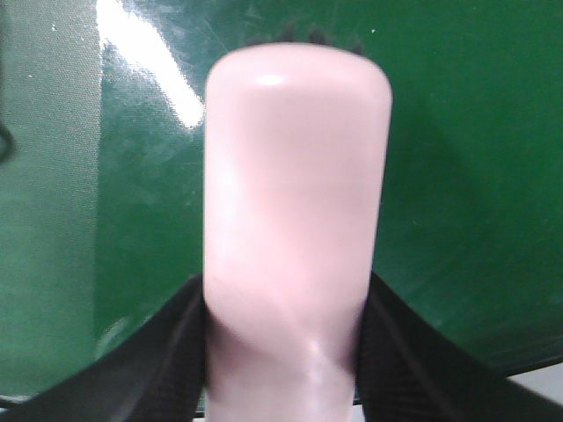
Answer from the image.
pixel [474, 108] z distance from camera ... 23.3 cm.
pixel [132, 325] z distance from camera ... 27.0 cm.
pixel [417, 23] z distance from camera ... 22.4 cm.
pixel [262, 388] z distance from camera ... 10.3 cm.
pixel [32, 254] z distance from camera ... 26.2 cm.
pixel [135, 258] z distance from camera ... 26.0 cm.
